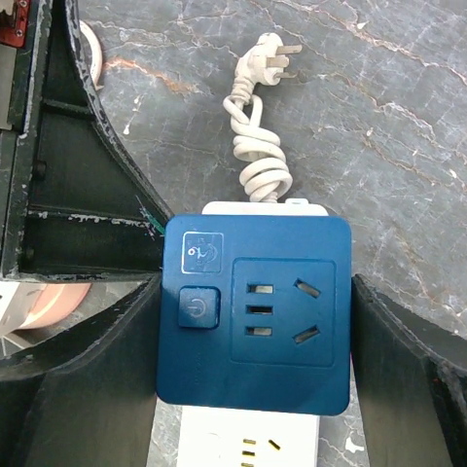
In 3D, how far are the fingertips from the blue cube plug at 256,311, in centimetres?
Approximately 2.1 centimetres.

